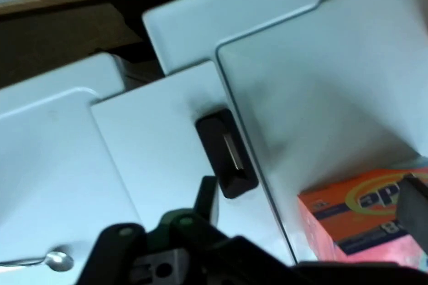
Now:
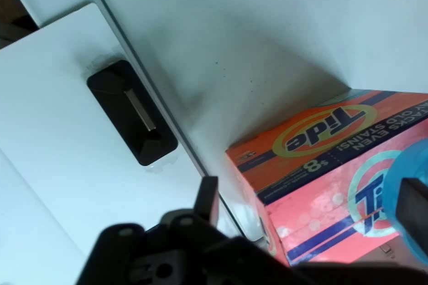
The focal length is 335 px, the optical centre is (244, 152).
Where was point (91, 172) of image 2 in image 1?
[183, 197]
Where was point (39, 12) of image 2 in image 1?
[168, 62]
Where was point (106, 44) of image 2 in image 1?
[214, 94]
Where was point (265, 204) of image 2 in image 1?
[347, 255]
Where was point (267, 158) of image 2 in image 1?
[341, 211]
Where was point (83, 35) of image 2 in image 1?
[198, 85]
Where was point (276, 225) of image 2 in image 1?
hidden
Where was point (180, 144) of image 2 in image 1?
[260, 184]
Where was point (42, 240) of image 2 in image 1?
hidden
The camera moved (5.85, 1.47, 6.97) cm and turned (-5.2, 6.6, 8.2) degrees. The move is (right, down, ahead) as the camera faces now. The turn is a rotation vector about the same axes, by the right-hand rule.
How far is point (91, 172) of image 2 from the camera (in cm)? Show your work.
Same point in image 1: (183, 197)
Lens distortion: small
With the camera's turn undone = (183, 197) rotated by (5.2, -6.6, -8.2) degrees = (148, 178)
Shift in x = 148 - 91 = 57 px
Pixels from centre = 148 - 244 = -96 px
Depth = (focal length * move right - pixels from centre * move ahead) / shift = (335 * 5.85 - (-96) * 6.97) / 57 = (1959.75 - (-669.12)) / 57 = 2628.87 / 57 = 46.1 cm
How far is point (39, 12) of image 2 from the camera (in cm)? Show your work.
Same point in image 1: (168, 62)
Lens distortion: small
With the camera's turn undone = (168, 62) rotated by (5.2, -6.6, -8.2) degrees = (108, 40)
Shift in x = 108 - 39 = 69 px
Pixels from centre = 108 - 244 = -136 px
Depth = (focal length * move right - pixels from centre * move ahead) / shift = (335 * 5.85 - (-136) * 6.97) / 69 = (1959.75 - (-947.92)) / 69 = 2907.67 / 69 = 42.1 cm
